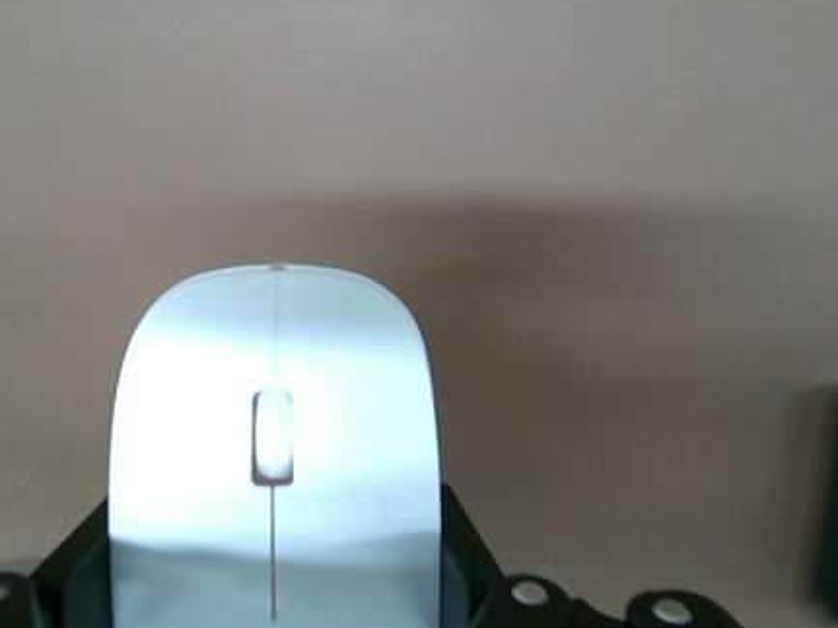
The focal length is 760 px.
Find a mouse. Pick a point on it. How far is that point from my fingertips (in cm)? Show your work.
Where the fingertips would meet: pixel (283, 515), depth ≈ 16.4 cm
Mouse: pixel (275, 475), depth ≈ 13.2 cm
Forward = object depth - fingertip depth = 13.2 - 16.4 = -3.2 cm
Right of the fingertips ≈ 0.1 cm
Down from the fingertips ≈ -1.9 cm
Distance = √(forward² + right² + down²) = √((-3.2)² + 0.1² + (-1.9)²) = 3.7 cm
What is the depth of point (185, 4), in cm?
25.6
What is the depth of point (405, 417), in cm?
13.6
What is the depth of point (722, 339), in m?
0.253
